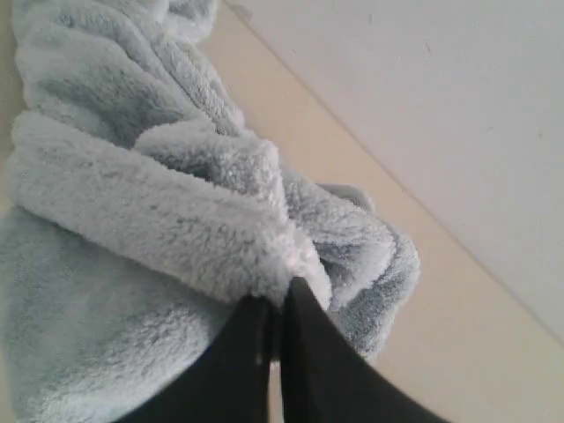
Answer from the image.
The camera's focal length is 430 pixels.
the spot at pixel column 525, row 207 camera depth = 36.5 centimetres.
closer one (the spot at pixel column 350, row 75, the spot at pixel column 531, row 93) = The spot at pixel column 531, row 93.
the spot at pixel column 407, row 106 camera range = 36.5 centimetres.
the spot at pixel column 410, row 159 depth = 39.7 centimetres.
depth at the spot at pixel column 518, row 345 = 40.9 centimetres.
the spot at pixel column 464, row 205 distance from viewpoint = 39.6 centimetres.
